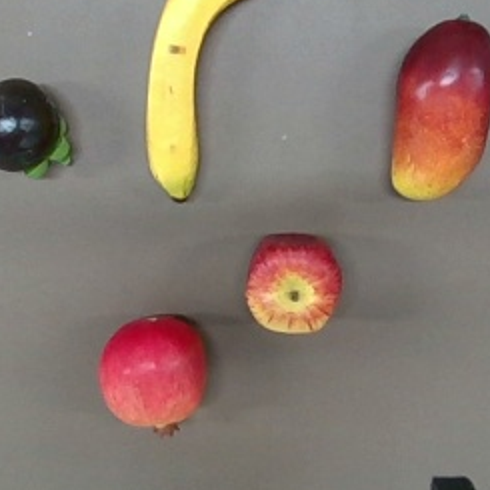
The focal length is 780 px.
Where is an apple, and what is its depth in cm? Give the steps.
Location: (297, 277)
Edges: (294, 233), (294, 333)
Size in pixels = 333 - 233 = 100 px
Physical size ≈ 6.8 cm
Depth = focal length · physical size / size in pixels = 780 · 6.8 / 100 = 53.0 cm
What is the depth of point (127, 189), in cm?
56.7
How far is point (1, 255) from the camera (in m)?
0.583
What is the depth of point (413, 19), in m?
0.531
